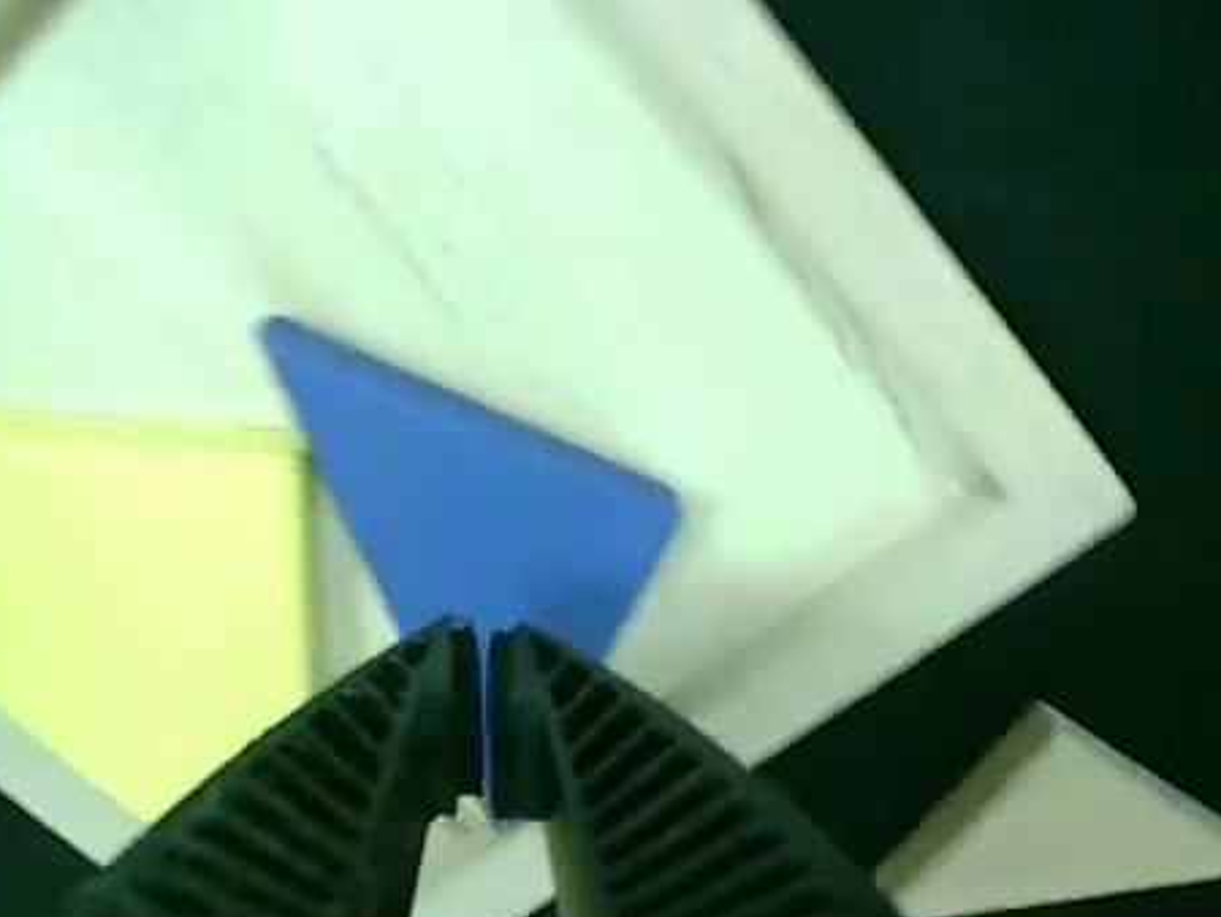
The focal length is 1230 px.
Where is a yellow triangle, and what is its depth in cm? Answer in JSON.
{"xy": [58, 579], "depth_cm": 13.7}
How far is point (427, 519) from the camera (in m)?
0.132
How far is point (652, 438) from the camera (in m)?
0.135
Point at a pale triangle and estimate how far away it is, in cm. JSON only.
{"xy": [1064, 820], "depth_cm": 14.9}
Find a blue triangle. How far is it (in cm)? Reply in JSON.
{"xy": [478, 511], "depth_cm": 13.2}
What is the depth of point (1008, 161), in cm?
12.6
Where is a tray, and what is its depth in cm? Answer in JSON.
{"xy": [856, 345], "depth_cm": 12.9}
